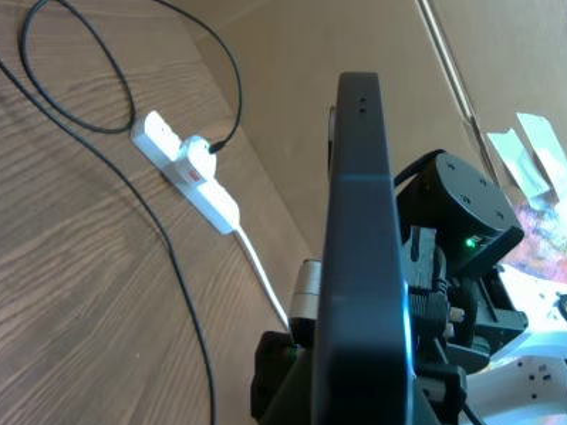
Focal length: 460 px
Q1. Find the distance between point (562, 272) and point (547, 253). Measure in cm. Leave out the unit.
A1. 6

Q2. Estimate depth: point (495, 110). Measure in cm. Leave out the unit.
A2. 87

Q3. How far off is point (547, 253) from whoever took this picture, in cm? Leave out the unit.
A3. 96

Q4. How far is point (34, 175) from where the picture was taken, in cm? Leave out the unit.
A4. 43

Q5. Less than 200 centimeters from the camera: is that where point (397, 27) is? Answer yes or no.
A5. Yes.

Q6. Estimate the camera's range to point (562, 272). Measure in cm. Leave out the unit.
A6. 96

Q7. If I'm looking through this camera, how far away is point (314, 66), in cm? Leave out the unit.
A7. 90

